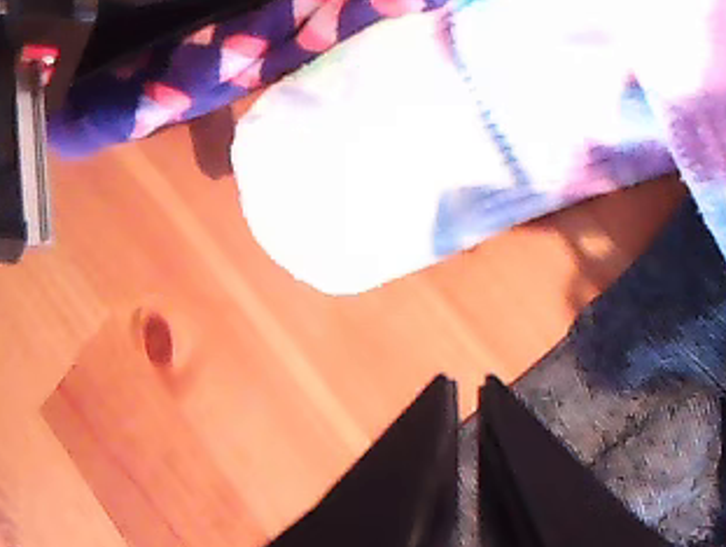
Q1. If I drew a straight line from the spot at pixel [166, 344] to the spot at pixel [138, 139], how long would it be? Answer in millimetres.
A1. 69 millimetres

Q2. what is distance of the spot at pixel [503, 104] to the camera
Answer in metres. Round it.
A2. 0.28 metres

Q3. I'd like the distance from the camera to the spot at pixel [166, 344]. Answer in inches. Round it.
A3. 14 inches

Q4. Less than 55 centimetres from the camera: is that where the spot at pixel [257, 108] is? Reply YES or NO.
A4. YES

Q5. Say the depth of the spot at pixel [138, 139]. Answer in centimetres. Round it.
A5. 33 centimetres

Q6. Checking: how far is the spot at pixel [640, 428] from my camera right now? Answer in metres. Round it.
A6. 0.25 metres

